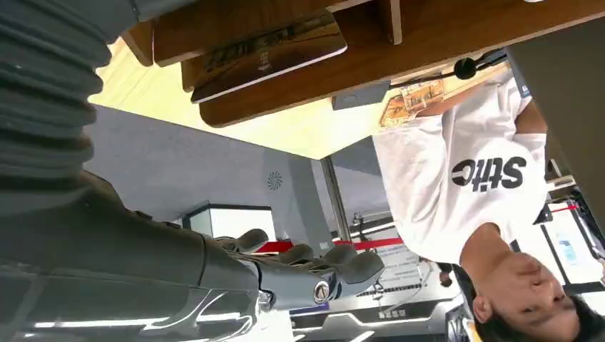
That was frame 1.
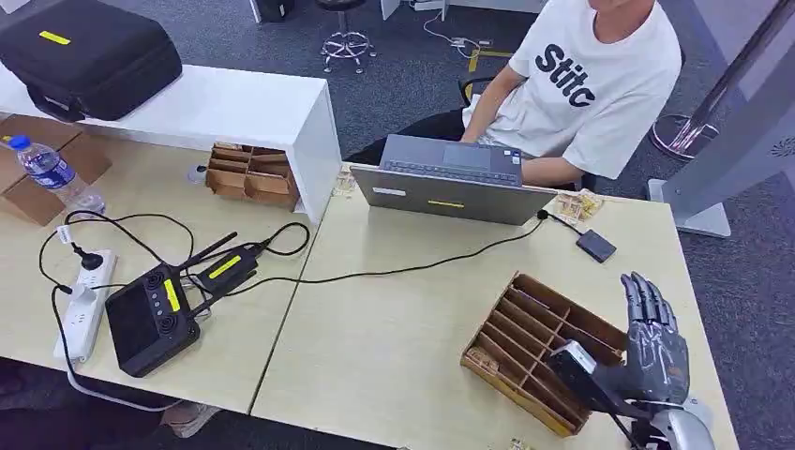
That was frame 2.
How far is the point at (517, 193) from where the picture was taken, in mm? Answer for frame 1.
762

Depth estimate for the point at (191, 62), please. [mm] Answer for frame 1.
156

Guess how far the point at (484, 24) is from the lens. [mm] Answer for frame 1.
130

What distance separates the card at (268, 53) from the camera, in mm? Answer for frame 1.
110

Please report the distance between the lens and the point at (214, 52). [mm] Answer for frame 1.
129

